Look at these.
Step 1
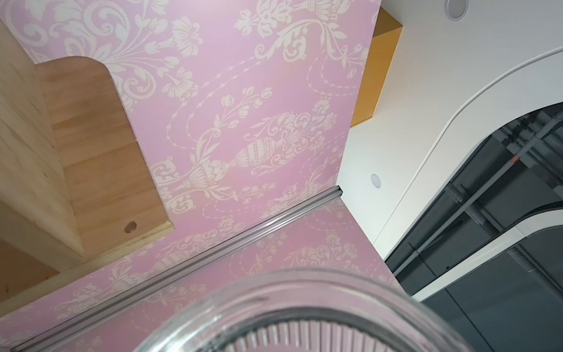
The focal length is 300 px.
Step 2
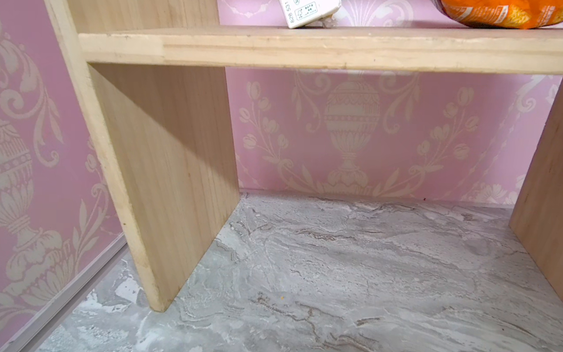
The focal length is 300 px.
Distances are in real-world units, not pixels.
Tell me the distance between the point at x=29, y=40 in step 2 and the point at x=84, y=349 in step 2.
~29.6 centimetres
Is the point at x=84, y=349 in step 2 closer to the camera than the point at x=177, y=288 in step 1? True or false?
True
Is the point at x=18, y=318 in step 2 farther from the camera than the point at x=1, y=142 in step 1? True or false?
True
